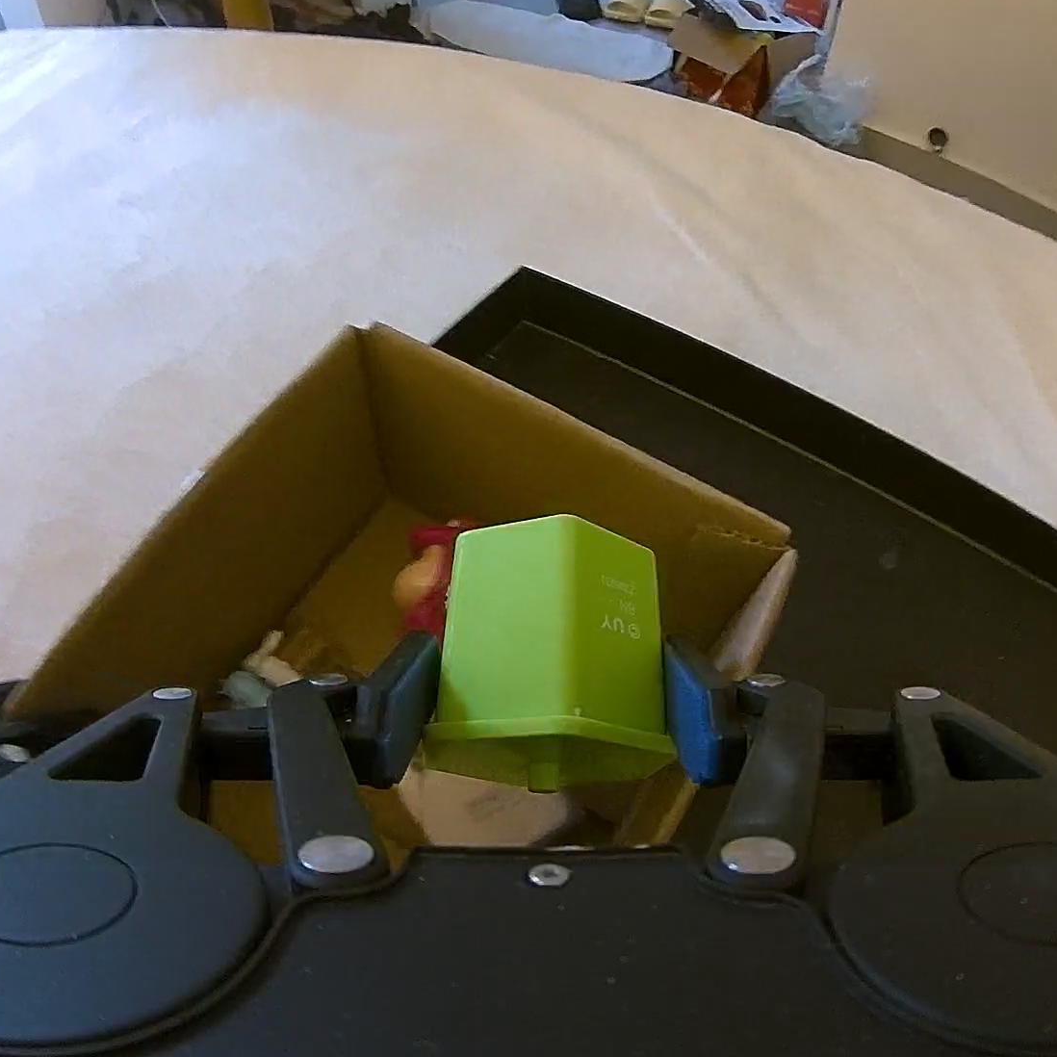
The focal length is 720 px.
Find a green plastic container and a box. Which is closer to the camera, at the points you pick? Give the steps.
Green plastic container: at (554, 658), depth ≈ 11.6 cm
Box: at (298, 495), depth ≈ 22.8 cm
Depths: 11.6 < 22.8
Closer to the camera: green plastic container
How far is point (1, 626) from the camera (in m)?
0.254
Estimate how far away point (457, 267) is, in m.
0.383
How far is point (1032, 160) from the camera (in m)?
1.073
